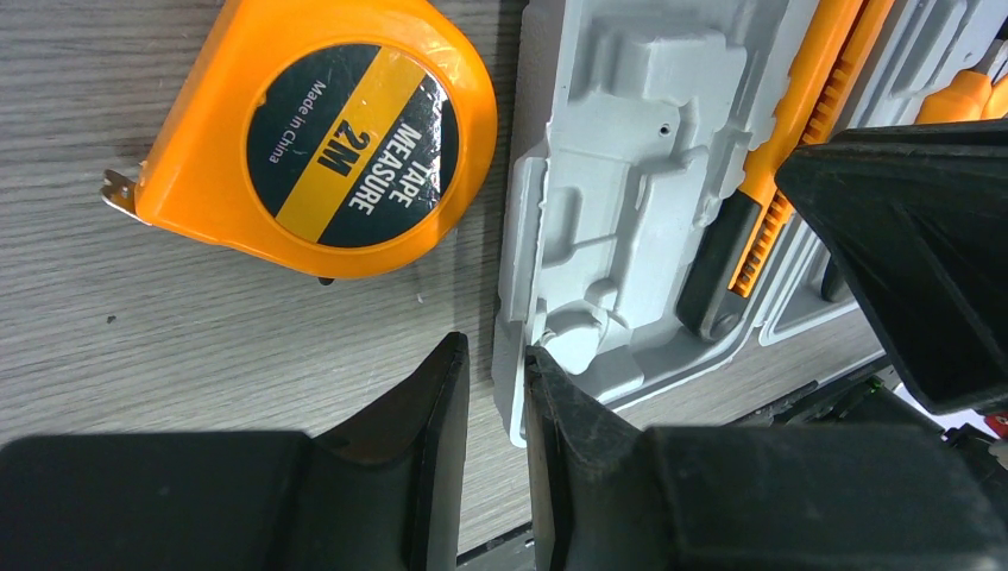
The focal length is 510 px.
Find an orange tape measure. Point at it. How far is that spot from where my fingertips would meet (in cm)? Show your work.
Where the fingertips would meet: pixel (492, 350), depth ≈ 14.9 cm
Orange tape measure: pixel (316, 165), depth ≈ 9.6 cm
Forward = object depth − fingertip depth = 9.6 − 14.9 = -5.3 cm
Right of the fingertips ≈ -3.2 cm
Down from the fingertips ≈ -4.1 cm
Distance = √(forward² + right² + down²) = √((-5.3)² + (-3.2)² + (-4.1)²) = 7.4 cm
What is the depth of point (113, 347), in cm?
11.7
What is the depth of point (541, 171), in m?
0.11
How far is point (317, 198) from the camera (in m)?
0.10
